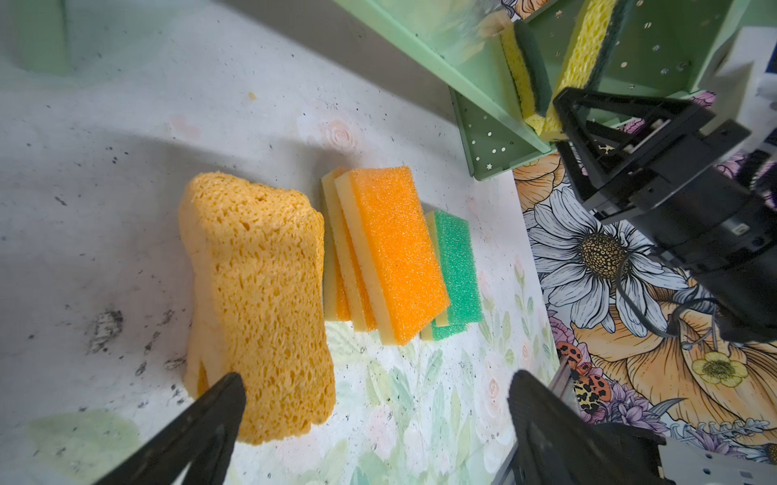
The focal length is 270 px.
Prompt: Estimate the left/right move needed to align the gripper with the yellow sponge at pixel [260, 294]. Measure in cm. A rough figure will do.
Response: 5 cm left

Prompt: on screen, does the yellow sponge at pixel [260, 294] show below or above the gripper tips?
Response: above

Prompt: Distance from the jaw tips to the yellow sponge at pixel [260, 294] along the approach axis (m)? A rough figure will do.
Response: around 0.04 m

